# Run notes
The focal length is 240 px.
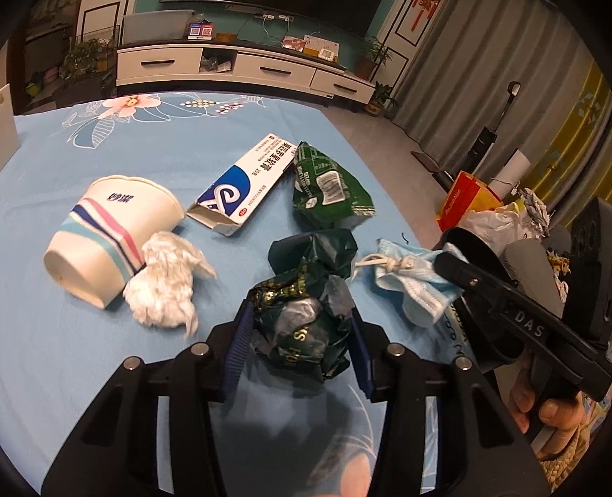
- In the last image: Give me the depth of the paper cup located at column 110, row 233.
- Somewhere near 9.7cm.
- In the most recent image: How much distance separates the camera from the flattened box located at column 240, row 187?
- Approximately 17.8cm.
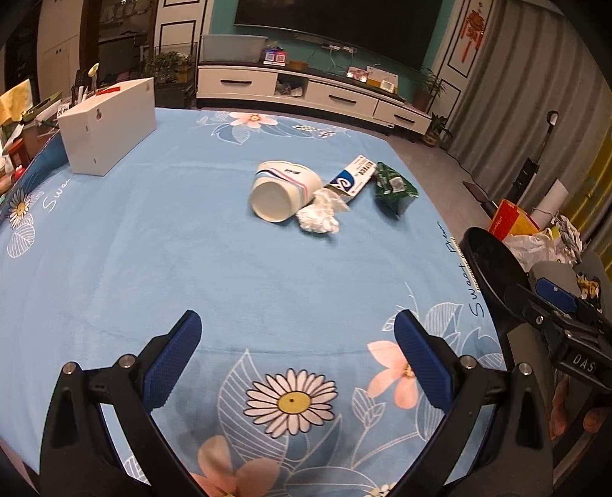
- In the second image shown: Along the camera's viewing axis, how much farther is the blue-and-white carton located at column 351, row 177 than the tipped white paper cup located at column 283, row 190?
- My estimate is 10.0cm.
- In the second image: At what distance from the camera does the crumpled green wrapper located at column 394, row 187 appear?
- Around 31.9cm.
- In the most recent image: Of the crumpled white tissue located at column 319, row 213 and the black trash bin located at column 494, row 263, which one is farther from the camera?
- The black trash bin, by depth.
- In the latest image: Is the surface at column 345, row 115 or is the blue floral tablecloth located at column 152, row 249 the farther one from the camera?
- Looks like the surface at column 345, row 115.
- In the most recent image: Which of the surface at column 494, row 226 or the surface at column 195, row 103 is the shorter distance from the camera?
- The surface at column 494, row 226 is in front.
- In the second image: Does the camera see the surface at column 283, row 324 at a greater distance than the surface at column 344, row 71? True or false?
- false
